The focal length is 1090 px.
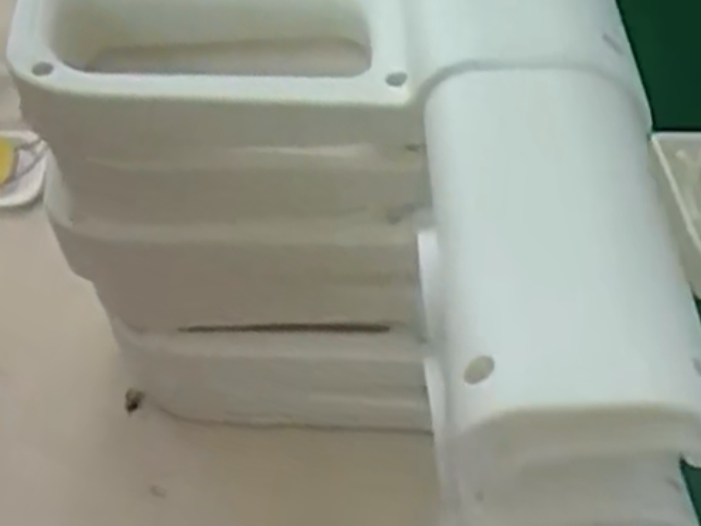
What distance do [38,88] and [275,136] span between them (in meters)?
0.068

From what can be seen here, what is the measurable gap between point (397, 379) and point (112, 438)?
0.116 metres

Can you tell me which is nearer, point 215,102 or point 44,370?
point 215,102

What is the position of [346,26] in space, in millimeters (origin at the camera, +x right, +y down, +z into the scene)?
(-1, -76, 349)

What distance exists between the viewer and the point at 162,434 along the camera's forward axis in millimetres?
427

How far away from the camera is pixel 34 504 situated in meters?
0.403

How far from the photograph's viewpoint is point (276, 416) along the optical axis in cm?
41.8

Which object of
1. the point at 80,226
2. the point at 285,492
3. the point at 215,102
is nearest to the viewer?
the point at 215,102

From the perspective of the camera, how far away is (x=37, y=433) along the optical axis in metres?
0.427

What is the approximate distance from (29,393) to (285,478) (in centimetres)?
11.8

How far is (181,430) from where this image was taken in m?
0.427

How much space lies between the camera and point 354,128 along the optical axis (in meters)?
0.313

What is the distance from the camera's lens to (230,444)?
16.64 inches

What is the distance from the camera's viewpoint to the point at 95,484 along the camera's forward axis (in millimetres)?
409

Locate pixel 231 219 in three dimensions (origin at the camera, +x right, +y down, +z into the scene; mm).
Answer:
(-38, -14, 347)

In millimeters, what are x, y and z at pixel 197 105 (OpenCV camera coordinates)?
(-43, -44, 307)

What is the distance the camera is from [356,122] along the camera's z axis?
31.0cm

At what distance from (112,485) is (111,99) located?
0.555 feet

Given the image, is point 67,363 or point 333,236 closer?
point 333,236

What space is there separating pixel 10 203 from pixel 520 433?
339mm

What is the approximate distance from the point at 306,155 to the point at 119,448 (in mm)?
163

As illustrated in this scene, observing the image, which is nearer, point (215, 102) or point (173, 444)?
point (215, 102)

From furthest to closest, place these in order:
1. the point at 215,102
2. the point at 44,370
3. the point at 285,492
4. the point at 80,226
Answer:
1. the point at 44,370
2. the point at 285,492
3. the point at 80,226
4. the point at 215,102
